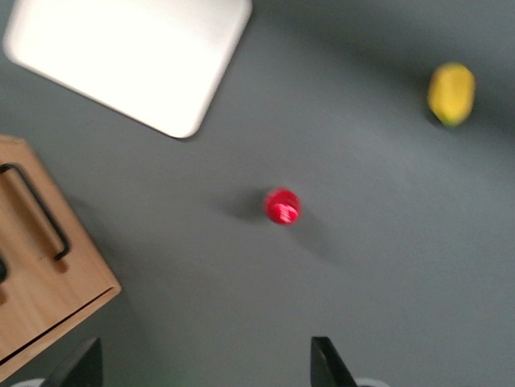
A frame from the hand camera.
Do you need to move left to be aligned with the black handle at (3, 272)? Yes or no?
yes
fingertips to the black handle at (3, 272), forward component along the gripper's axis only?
0.245 m
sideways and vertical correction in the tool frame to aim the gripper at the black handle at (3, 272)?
0.247 m to the left; 0.037 m down
